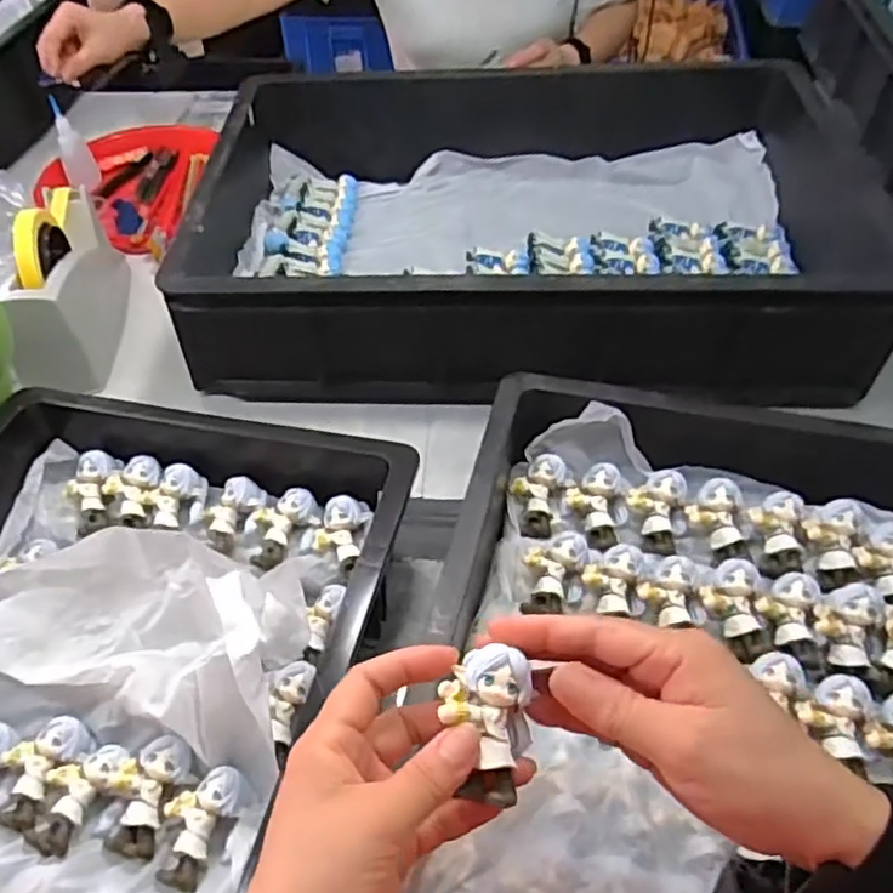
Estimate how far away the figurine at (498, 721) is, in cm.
30.5
